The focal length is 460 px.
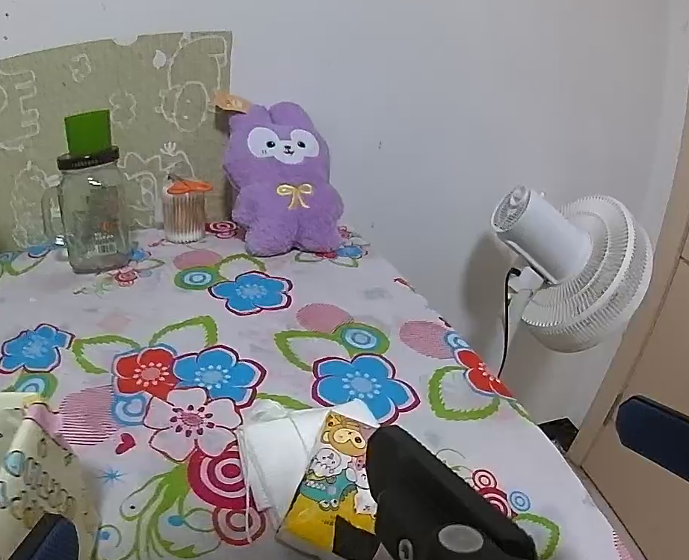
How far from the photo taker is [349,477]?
21.1 cm

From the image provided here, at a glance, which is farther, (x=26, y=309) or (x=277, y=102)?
(x=277, y=102)

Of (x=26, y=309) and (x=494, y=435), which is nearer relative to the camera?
(x=494, y=435)

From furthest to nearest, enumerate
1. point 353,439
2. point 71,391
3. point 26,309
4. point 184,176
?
point 184,176 → point 26,309 → point 71,391 → point 353,439

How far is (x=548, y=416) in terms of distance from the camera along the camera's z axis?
1286 mm

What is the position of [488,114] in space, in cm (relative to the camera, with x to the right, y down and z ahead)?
(25.8, -29.9, 75.0)

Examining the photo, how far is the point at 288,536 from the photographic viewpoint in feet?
0.631

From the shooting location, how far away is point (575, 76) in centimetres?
77.6

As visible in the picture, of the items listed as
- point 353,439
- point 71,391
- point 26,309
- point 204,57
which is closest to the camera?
point 353,439

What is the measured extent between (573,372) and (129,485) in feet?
4.221

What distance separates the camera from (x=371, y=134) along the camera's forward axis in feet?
2.278

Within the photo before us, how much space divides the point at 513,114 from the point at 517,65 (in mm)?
94

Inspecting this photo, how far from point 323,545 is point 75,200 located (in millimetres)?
434

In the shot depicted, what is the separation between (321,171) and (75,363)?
373 mm

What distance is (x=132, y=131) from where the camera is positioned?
560 millimetres

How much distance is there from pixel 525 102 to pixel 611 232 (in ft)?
0.918

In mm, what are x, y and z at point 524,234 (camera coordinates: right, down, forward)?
(277, -81, 674)

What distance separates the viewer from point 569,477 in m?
0.280

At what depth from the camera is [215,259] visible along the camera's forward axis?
0.529 m

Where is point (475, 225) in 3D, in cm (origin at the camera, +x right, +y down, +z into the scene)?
(24.6, -10.9, 84.0)

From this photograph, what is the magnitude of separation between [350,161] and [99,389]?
51.7 cm

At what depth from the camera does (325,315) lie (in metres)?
0.433
